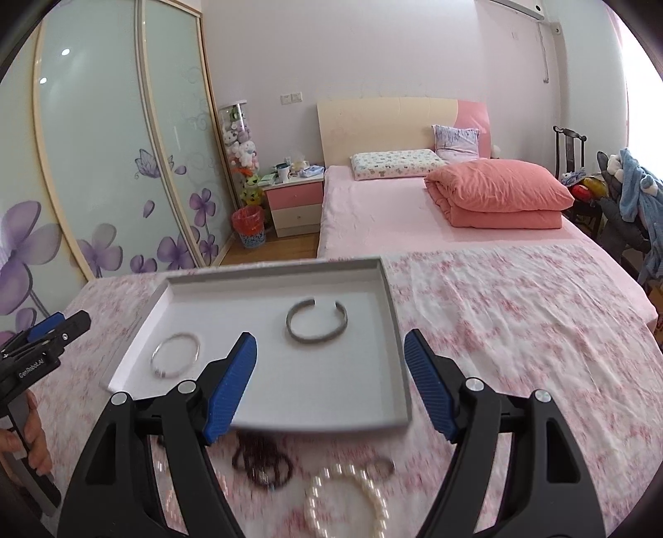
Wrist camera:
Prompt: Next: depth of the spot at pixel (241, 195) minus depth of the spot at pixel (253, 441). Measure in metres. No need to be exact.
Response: 1.8

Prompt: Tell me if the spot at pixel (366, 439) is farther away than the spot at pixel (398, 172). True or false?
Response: false

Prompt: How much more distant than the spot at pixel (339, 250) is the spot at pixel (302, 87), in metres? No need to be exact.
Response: 0.7

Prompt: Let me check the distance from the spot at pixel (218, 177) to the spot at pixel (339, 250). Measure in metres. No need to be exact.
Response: 1.5

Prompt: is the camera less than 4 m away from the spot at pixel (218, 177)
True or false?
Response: true

